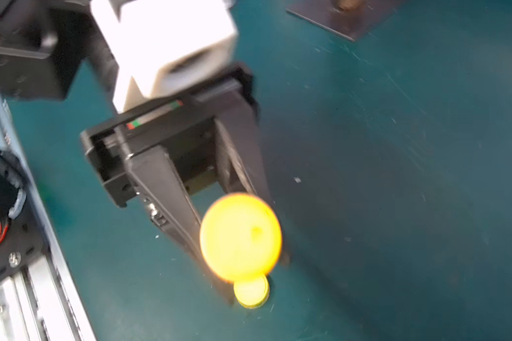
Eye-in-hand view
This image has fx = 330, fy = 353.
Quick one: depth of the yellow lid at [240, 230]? 0.135 meters or so.
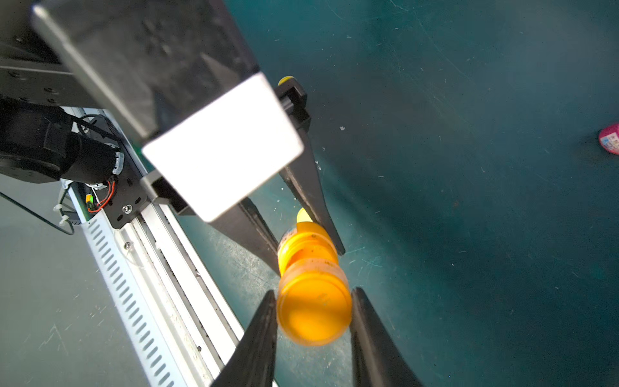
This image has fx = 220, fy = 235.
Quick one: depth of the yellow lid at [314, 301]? 0.087 meters or so.
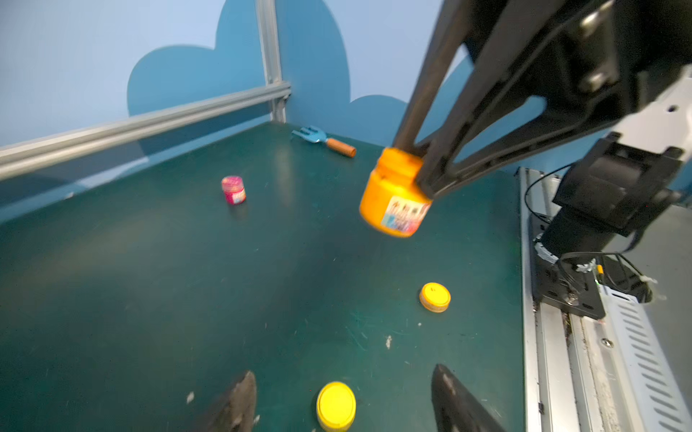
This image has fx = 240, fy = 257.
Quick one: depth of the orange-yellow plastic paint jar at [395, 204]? 0.120 meters or so.
